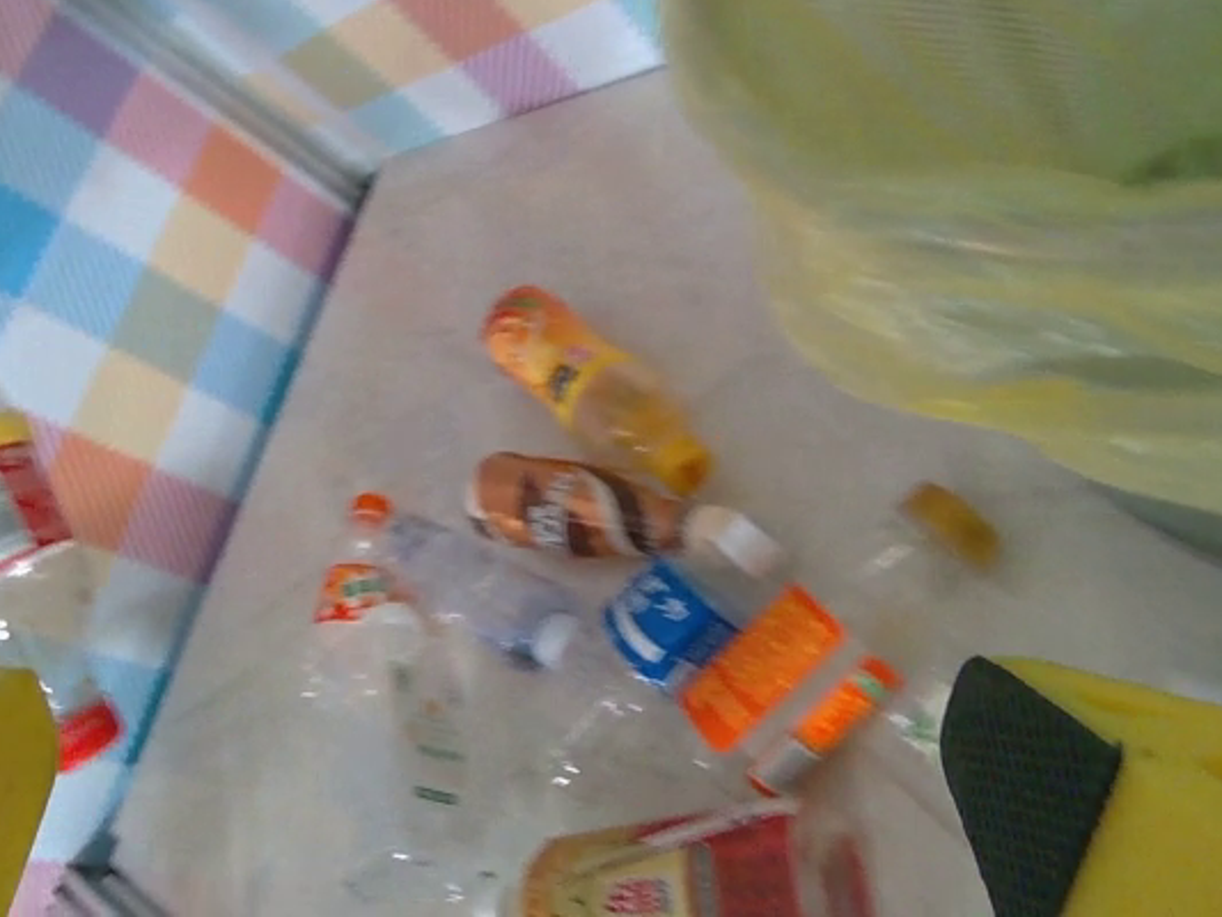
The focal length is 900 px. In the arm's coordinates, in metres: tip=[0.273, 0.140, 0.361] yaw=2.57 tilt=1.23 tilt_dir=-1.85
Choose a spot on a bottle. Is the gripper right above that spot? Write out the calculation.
Bottle: at (599, 390)
Spot straight below the gripper: below the picture
Gap right in the picture ~ -0.162 m
Gap up in the picture ~ 0.287 m
Picture right, in the arm's axes = (cos(yaw), sin(yaw)) = (cos(2.57), sin(2.57)) = (-0.841, 0.541)
Picture up, in the arm's axes = (-sin(yaw), cos(yaw)) = (-0.541, -0.841)
Move = gap right * picture right + gap up * picture up = -0.162 * (-0.841, 0.541) + 0.287 * (-0.541, -0.841) = (-0.019, -0.329) m
Target = tip + move = (0.273, 0.140) + (-0.019, -0.329) = (0.254, -0.189) m
Distance to move = sqrt((-0.019)**2 + (-0.329)**2) = 0.330 m
Lined up (within 0.02 m)? 0.330 >= 0.02, so no
